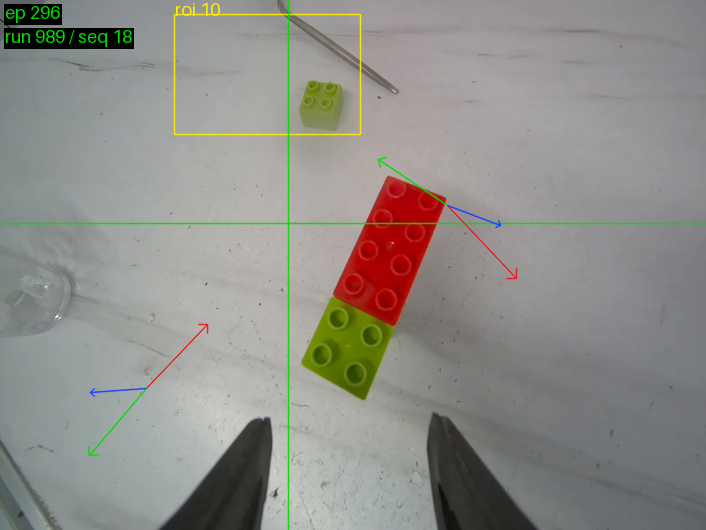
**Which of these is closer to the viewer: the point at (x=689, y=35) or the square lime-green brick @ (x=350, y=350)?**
square lime-green brick @ (x=350, y=350)

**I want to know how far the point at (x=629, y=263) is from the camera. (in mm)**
219

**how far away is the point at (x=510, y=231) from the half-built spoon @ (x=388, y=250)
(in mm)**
144

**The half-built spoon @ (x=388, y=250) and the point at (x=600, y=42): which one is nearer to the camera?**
half-built spoon @ (x=388, y=250)

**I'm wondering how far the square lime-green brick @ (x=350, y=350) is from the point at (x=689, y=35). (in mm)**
399

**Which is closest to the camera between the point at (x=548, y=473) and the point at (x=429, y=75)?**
point at (x=548, y=473)

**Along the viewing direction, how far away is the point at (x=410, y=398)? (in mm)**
208

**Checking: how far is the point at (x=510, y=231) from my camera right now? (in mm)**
233

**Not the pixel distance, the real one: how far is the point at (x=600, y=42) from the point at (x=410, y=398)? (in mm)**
340

